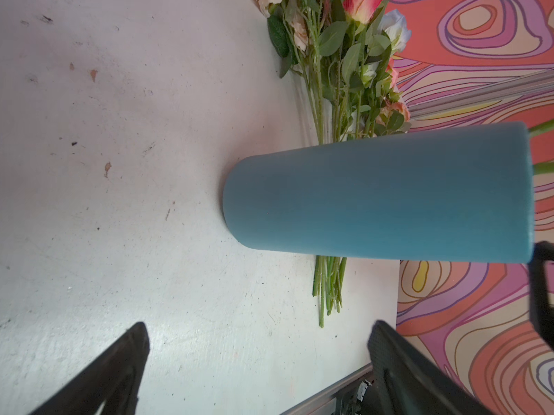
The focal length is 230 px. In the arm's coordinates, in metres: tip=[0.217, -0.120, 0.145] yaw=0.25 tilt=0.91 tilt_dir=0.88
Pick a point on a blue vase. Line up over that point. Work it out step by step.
Blue vase: pixel (378, 194)
Spot straight below the gripper: (139, 273)
Offset right in the image ≈ 0.081 m
Offset up in the image ≈ 0.056 m
Image right, in the arm's axes = (cos(yaw), sin(yaw)) = (cos(0.25), sin(0.25)) = (0.969, 0.247)
Image up, in the arm's axes = (-sin(yaw), cos(yaw)) = (-0.247, 0.969)
Move = offset right × image right + offset up × image up = 0.081 × (0.969, 0.247) + 0.056 × (-0.247, 0.969) = (0.065, 0.074) m
Target = tip + move = (0.217, -0.120) + (0.065, 0.074) = (0.282, -0.046) m
Length of the move = √(0.065² + 0.074²) = 0.098 m
Lined up already (within 0.02 m)? 0.098 ≥ 0.02, so no
